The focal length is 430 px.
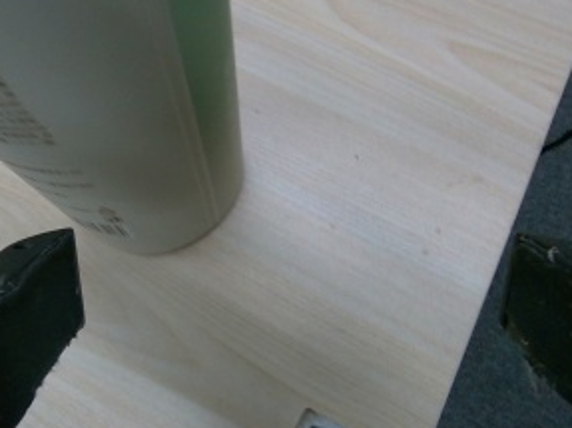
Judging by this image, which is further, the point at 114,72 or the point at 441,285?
the point at 441,285

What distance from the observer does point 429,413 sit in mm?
162

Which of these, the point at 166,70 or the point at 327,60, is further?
the point at 327,60

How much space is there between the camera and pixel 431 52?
8.84 inches

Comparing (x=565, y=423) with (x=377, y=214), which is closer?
(x=377, y=214)

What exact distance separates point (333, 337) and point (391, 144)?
9.2 cm

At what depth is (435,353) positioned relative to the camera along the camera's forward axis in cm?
17.1

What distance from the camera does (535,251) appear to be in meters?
0.081

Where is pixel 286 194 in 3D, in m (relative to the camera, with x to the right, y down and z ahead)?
(0.000, -0.009, 0.192)

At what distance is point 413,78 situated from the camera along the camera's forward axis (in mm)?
218

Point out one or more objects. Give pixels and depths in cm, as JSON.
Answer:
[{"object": "bottle", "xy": [78, 98], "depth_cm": 8.6}]

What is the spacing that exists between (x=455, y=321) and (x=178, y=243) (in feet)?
0.374

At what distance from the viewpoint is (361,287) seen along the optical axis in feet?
0.585

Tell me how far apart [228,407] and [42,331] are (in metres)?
0.102

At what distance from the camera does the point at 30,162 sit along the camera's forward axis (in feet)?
0.344

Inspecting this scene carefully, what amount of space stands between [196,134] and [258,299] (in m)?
0.080

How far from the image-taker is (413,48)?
0.738 ft

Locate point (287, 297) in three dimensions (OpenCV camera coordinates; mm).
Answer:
(0, 34, 175)
